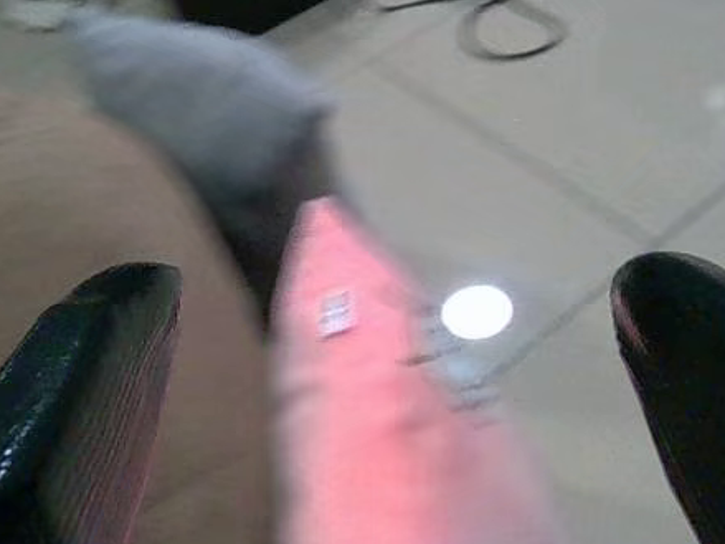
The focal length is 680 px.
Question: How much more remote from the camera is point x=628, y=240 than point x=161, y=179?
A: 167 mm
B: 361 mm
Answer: B: 361 mm

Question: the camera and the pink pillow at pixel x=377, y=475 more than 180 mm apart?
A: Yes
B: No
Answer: A: Yes

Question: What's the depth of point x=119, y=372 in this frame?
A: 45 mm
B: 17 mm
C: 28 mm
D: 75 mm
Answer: D: 75 mm

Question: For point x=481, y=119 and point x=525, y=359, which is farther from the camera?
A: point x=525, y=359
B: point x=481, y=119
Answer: B: point x=481, y=119

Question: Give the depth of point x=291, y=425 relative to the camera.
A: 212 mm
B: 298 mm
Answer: B: 298 mm

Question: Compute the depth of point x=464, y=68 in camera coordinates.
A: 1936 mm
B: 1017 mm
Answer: B: 1017 mm

